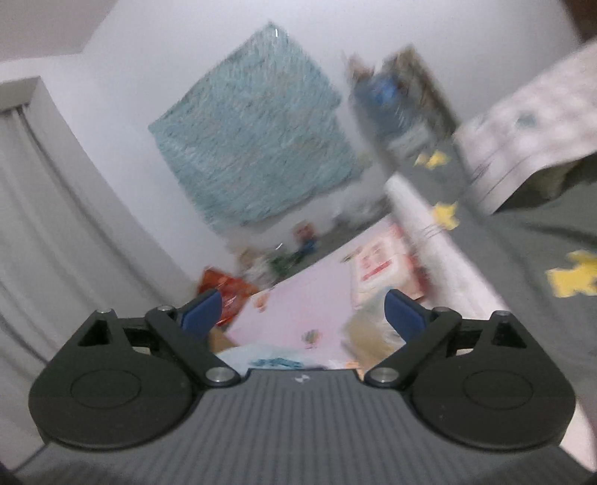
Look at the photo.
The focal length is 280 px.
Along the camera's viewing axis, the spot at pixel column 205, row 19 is 143 cm out.
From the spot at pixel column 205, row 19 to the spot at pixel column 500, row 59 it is 204 cm.
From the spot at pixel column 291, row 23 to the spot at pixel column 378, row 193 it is 131 cm.
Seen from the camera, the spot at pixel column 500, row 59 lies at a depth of 125 cm.
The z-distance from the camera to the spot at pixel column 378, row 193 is 188 cm.
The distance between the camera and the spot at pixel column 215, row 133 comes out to 180 cm.
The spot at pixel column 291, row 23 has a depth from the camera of 144 cm.
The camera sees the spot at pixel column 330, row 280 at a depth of 59 cm.
